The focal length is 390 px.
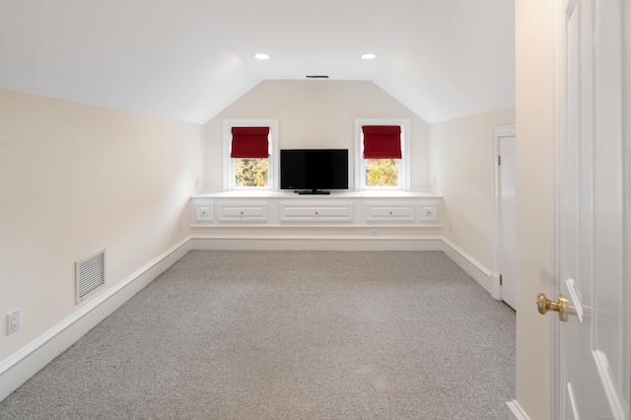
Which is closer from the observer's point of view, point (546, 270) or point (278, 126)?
point (546, 270)

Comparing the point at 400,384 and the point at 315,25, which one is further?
the point at 315,25

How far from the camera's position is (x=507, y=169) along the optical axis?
331 centimetres

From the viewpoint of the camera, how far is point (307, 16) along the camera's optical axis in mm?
2955

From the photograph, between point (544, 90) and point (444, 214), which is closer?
point (544, 90)

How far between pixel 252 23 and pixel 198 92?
56.6 inches

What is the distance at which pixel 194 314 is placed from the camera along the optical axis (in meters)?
3.23

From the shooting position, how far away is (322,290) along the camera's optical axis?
3801 millimetres

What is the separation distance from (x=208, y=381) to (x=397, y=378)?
3.56ft

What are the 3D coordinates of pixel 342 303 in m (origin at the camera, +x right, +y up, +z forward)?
(0.24, -0.82, 3.46)

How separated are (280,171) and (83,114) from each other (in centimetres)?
297

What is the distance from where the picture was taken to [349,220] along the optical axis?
17.4 ft

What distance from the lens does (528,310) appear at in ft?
5.25

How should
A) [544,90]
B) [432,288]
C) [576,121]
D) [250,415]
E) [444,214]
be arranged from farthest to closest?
[444,214] > [432,288] > [250,415] > [544,90] > [576,121]

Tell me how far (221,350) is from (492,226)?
2.56m

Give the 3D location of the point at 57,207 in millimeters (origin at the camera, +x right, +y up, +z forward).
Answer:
(-1703, 16, 2602)

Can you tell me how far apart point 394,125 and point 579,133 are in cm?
491

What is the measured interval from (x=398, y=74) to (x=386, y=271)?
223cm

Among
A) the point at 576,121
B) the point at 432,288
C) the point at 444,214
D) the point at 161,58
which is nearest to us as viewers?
the point at 576,121

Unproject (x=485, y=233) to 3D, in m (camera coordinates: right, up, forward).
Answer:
(1.64, -0.22, 3.79)

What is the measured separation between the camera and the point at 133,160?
3658 millimetres

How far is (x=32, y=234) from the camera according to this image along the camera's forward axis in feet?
7.77

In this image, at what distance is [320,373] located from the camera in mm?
2326
